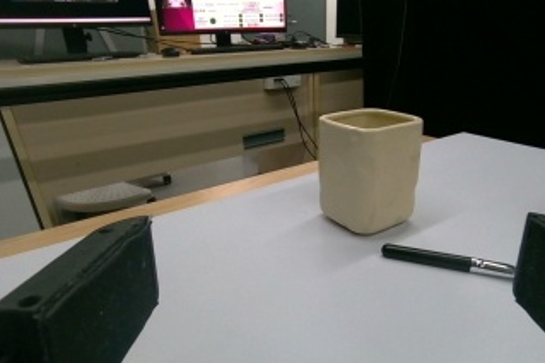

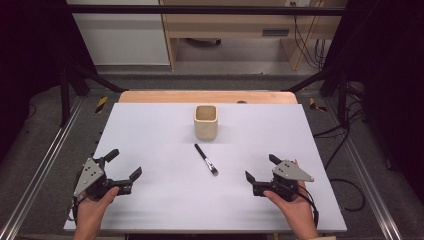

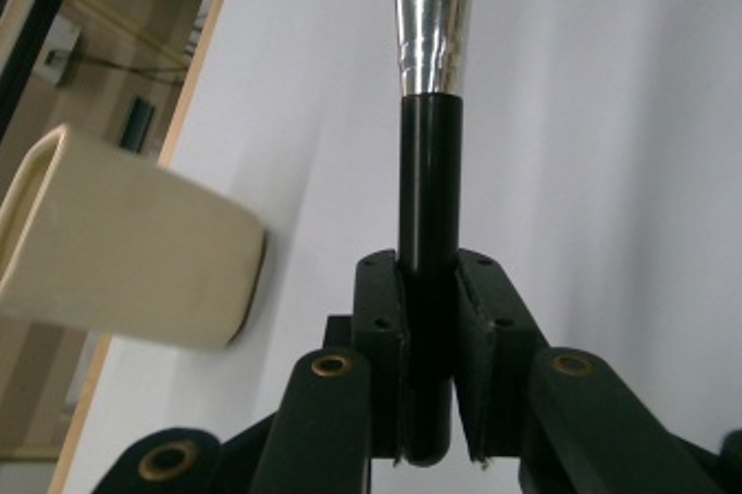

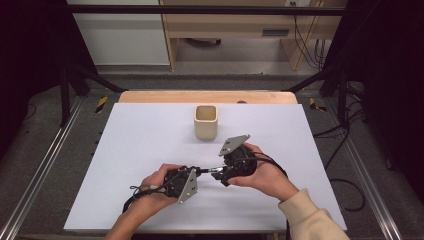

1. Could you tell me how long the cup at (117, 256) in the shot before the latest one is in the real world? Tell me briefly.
Somewhere around 130 mm.
